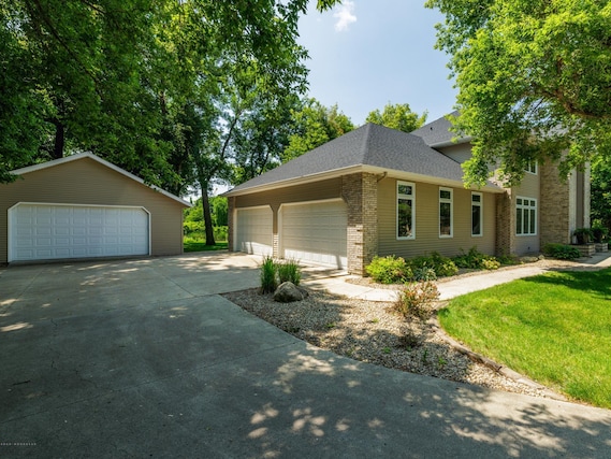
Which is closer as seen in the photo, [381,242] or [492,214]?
[381,242]

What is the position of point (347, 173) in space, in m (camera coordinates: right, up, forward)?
(1.33, 1.75, 9.20)

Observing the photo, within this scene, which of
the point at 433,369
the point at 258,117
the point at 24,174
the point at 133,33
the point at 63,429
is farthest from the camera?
the point at 258,117

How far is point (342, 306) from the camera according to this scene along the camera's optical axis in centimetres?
605

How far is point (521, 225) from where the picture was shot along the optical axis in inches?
581

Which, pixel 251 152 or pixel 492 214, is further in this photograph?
pixel 251 152

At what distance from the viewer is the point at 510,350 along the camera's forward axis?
3.96 metres

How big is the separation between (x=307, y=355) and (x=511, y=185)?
1041 centimetres

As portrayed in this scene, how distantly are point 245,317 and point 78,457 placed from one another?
329 cm

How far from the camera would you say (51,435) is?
2.45 m

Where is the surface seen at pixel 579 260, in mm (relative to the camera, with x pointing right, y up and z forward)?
(12792, -1454, 13255)

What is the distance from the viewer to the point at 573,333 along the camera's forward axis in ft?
14.8

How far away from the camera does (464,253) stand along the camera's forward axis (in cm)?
1230

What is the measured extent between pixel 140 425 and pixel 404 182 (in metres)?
9.60

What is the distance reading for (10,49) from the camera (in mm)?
5843

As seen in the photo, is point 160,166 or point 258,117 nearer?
point 160,166

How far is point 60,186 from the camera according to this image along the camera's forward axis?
12869 mm

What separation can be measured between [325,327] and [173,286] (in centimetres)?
492

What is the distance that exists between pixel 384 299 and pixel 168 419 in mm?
4883

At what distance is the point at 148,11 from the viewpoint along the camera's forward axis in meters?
5.87

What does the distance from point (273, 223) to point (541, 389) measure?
11.5 m

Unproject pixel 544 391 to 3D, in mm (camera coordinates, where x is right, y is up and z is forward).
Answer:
(2551, -1725, 3037)

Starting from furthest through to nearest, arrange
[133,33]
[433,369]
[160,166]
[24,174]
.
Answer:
[24,174] → [160,166] → [133,33] → [433,369]
